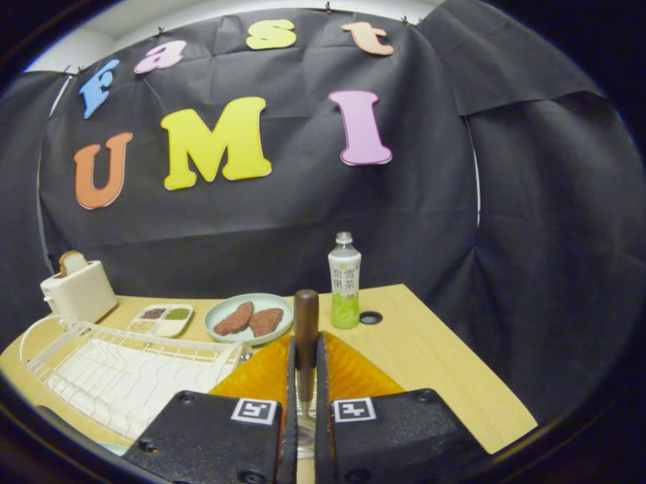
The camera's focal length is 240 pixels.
Could you check which is nearer to the camera, the pale green dish at [249, 318] or the upright tea bottle at [344, 280]?
A) the pale green dish B) the upright tea bottle
Answer: B)
Please tell me the depth of the point at [157, 143] as seen from the camera.
A) 12.1 cm B) 25.9 cm C) 55.6 cm
Answer: C)
Which sits further from the lens, the point at [369, 346] or the point at [358, 242]?
A) the point at [358, 242] B) the point at [369, 346]
Answer: A)
which one is more distant the point at [155, 170] or the point at [427, 144]
A) the point at [155, 170] B) the point at [427, 144]
Answer: B)
For this image, determine the depth of the point at [199, 294].
A) 67.9 cm B) 31.3 cm
Answer: A)
Measure the upright tea bottle at [344, 280] to the pale green dish at [249, 318], straight line.
A) 13.3 cm B) 23.9 cm
Answer: B)
